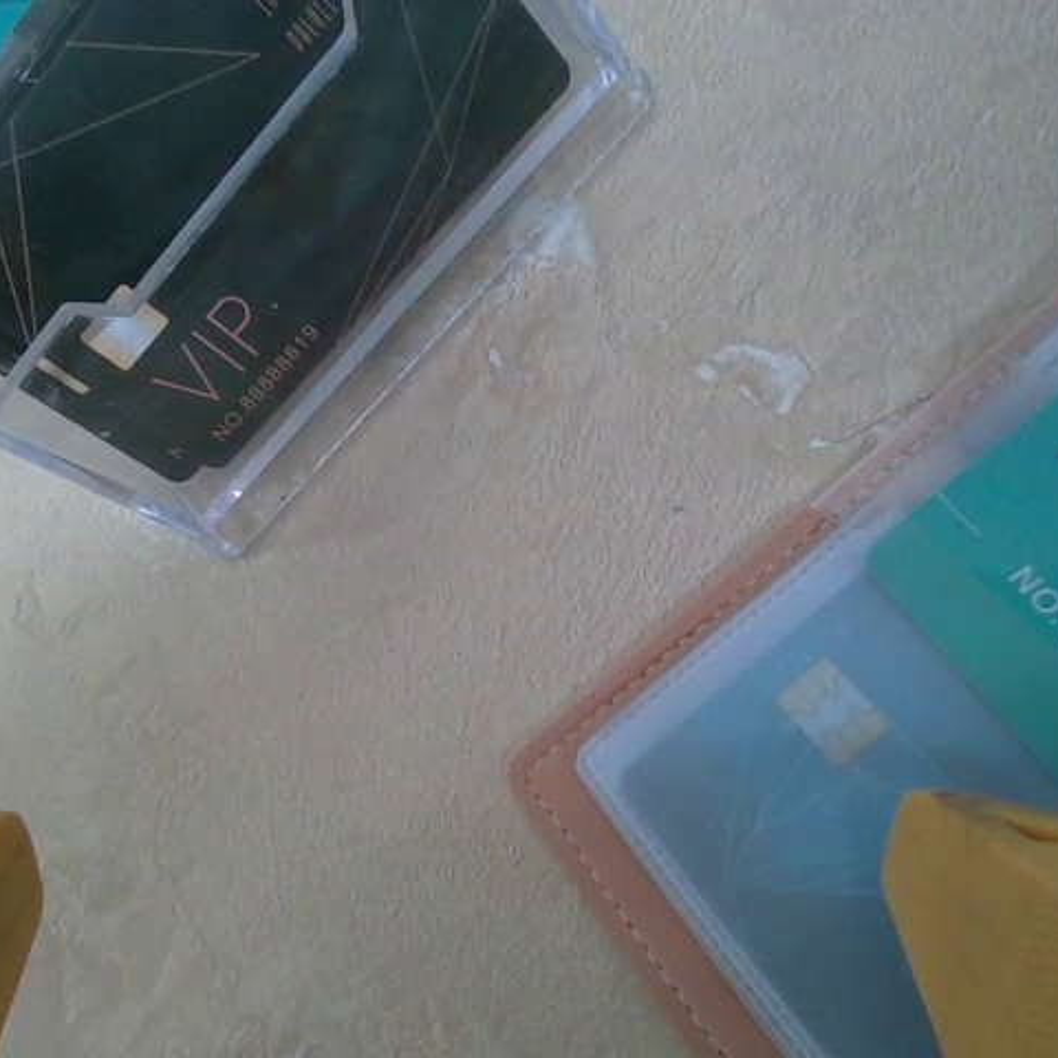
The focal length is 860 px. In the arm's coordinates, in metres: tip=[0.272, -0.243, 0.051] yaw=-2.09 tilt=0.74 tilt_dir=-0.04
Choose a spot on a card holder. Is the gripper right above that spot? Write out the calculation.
Card holder: at (715, 792)
Where the gripper would land: (545, 800)
Error right in the picture ≈ 0.025 m
Error up in the picture ≈ 0.003 m
Picture right, in the arm's axes = (cos(yaw), sin(yaw)) = (cos(-2.09), sin(-2.09)) = (-0.496, -0.868)
Picture up, in the arm's axes = (-sin(yaw), cos(yaw)) = (0.868, -0.496)
Move = error right × picture right + error up × picture up = 0.025 × (-0.496, -0.868) + 0.003 × (0.868, -0.496) = (-0.010, -0.023) m
Goal = tip + move = (0.272, -0.243) + (-0.010, -0.023) = (0.262, -0.266) m
Distance to move = √((-0.010)² + (-0.023)²) = 0.025 m
Lined up (within 0.02 m)? 0.025 ≥ 0.02, so no
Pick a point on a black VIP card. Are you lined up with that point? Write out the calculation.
Black VIP card: at (441, 89)
Where the gripper would land: (545, 800)
Error right in the picture ≈ -0.006 m
Error up in the picture ≈ 0.100 m
Picture right, in the arm's axes = (cos(yaw), sin(yaw)) = (cos(-2.09), sin(-2.09)) = (-0.496, -0.868)
Picture up, in the arm's axes = (-sin(yaw), cos(yaw)) = (0.868, -0.496)
Move = error right × picture right + error up × picture up = -0.006 × (-0.496, -0.868) + 0.100 × (0.868, -0.496) = (0.090, -0.044) m
Goal = tip + move = (0.272, -0.243) + (0.090, -0.044) = (0.362, -0.287) m
Distance to move = √(0.090² + (-0.044)²) = 0.100 m
Lined up (within 0.02 m)? 0.100 ≥ 0.02, so no
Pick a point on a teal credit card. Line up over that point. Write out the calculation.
Teal credit card: at (1023, 567)
Where the gripper would land: (545, 800)
Error right in the picture ≈ 0.060 m
Error up in the picture ≈ 0.030 m
Picture right, in the arm's axes = (cos(yaw), sin(yaw)) = (cos(-2.09), sin(-2.09)) = (-0.496, -0.868)
Picture up, in the arm's axes = (-sin(yaw), cos(yaw)) = (0.868, -0.496)
Move = error right × picture right + error up × picture up = 0.060 × (-0.496, -0.868) + 0.030 × (0.868, -0.496) = (-0.004, -0.067) m
Goal = tip + move = (0.272, -0.243) + (-0.004, -0.067) = (0.268, -0.310) m
Distance to move = √((-0.004)² + (-0.067)²) = 0.067 m
Lined up already (within 0.02 m)? 0.067 ≥ 0.02, so no
